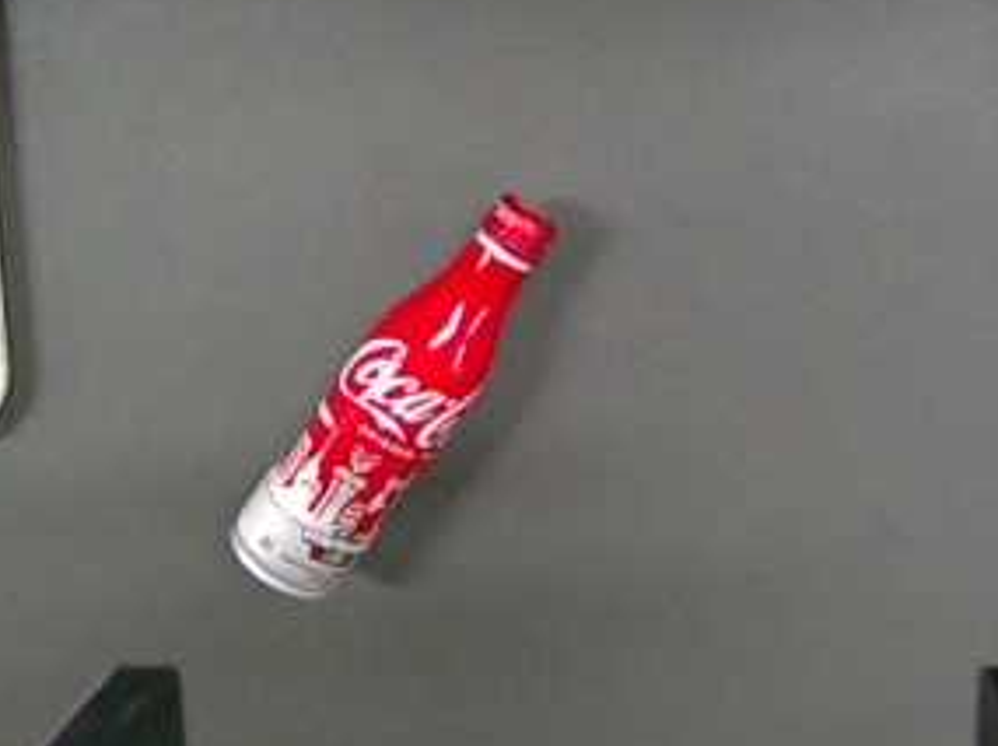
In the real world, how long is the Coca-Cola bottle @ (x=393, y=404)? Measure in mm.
Approx. 192 mm.
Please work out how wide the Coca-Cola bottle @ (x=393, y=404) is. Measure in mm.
Approx. 52 mm.
